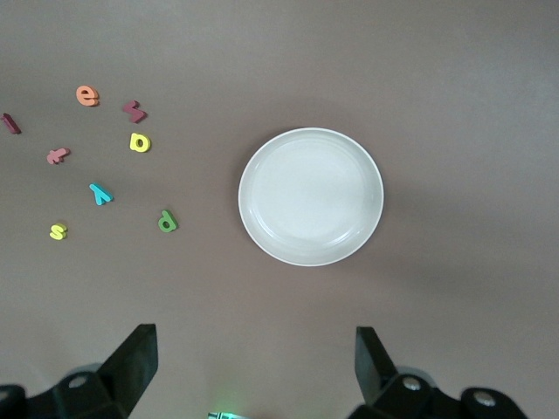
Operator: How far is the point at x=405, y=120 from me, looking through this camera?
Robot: I'd estimate 447 mm.
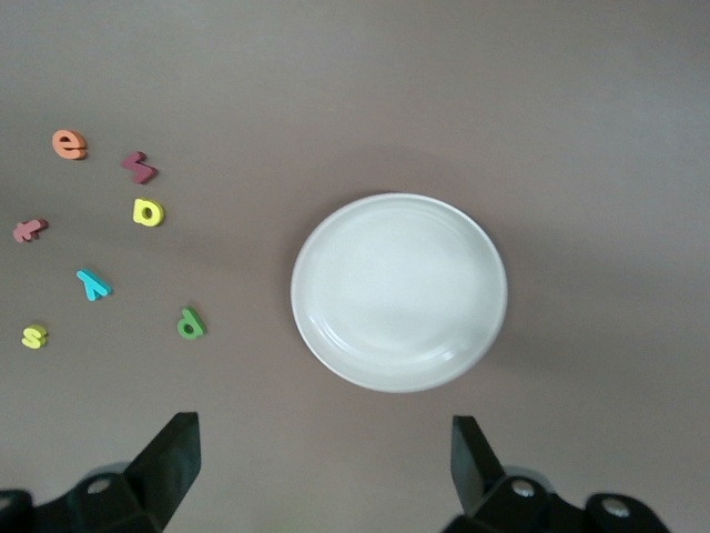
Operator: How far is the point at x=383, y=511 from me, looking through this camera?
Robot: I'd estimate 518 mm.
